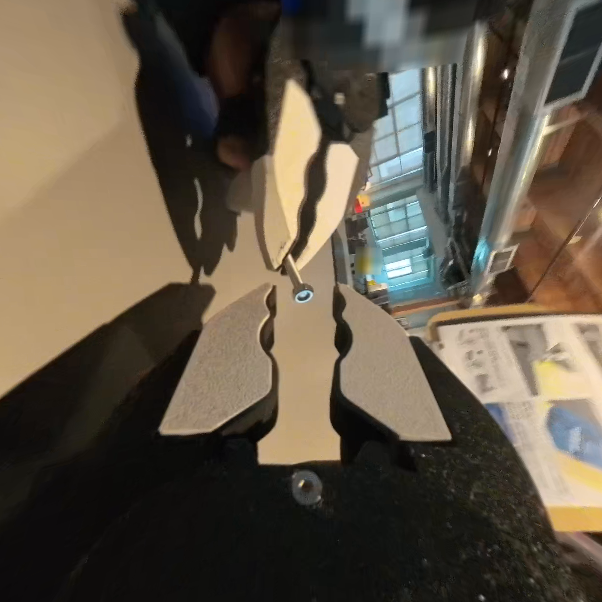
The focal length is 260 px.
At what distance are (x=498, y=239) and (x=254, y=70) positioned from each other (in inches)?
177.15

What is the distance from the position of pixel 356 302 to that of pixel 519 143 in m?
3.553

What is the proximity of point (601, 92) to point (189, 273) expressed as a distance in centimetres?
373.6

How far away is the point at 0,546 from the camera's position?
0.074 m

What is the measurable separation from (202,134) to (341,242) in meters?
0.503

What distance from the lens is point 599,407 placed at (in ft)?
1.325

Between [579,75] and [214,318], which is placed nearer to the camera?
[214,318]

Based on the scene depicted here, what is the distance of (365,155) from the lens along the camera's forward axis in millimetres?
178

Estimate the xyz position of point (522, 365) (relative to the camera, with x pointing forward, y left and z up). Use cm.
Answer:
(44.7, -38.2, -11.0)

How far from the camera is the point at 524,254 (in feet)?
13.927

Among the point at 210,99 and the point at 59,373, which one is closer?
the point at 59,373

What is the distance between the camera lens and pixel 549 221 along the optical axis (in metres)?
3.115

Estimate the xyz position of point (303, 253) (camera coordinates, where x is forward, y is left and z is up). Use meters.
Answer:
(0.149, -0.002, 0.027)

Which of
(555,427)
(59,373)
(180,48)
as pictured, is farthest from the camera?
(555,427)

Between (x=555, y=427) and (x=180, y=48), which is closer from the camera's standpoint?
(x=180, y=48)

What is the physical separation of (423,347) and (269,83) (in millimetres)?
133

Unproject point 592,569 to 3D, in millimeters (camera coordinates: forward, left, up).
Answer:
(3340, -3780, -3476)

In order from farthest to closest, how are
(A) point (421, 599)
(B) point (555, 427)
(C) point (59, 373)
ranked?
1. (B) point (555, 427)
2. (C) point (59, 373)
3. (A) point (421, 599)

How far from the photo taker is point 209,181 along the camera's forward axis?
0.203 m

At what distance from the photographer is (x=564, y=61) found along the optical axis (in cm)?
181.9

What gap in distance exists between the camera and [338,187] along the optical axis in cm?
16.2

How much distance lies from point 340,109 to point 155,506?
190 millimetres

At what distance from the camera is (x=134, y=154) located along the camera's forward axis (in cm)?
14.5
